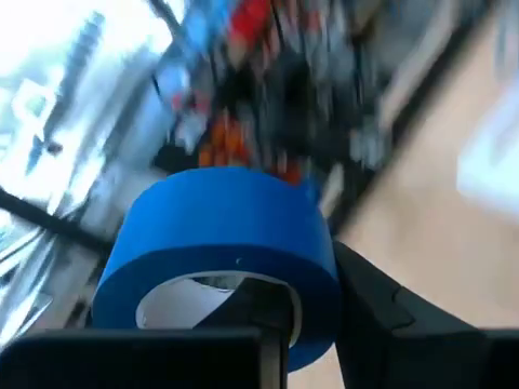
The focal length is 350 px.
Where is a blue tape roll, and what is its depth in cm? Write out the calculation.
Location: (221, 219)
Edges: (119, 236), (338, 285)
Apparent size = sqrt((338 - 119)^2 + (285 - 236)^2) = 224 px
True size: about 5.4 cm
Distance = focal length * true size / apparent size = 350 * 5.4 / 224 = 8.4 cm
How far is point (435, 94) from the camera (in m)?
0.62
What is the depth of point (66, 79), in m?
2.75
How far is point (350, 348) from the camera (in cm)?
7.8
